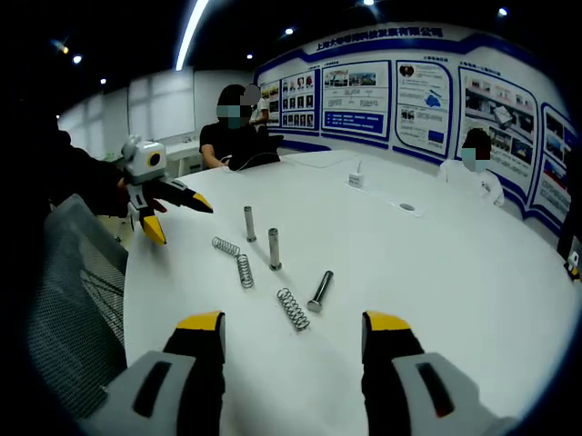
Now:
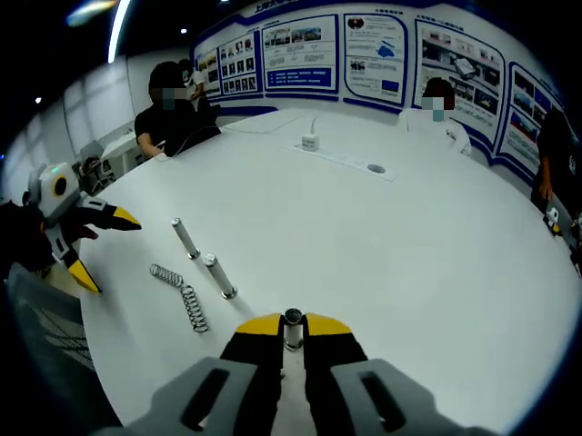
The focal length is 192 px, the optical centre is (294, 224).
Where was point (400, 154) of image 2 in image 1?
[432, 199]
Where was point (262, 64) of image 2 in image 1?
[320, 103]
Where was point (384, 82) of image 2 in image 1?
[430, 132]
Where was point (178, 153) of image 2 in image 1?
[241, 169]
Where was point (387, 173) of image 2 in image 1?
[416, 211]
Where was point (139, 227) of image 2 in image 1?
[211, 211]
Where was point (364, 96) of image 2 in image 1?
[412, 146]
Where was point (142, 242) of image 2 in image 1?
[207, 223]
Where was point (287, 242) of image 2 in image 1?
[327, 244]
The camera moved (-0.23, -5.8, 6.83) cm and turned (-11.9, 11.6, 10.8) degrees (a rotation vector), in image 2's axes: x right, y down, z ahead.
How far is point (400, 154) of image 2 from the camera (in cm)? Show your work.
In image 1: (432, 199)
Lens distortion: too large to triangulate
Estimated depth: about 45.5 cm
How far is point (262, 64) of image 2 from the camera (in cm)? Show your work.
In image 1: (320, 103)
Lens distortion: too large to triangulate
Estimated depth: about 204.3 cm
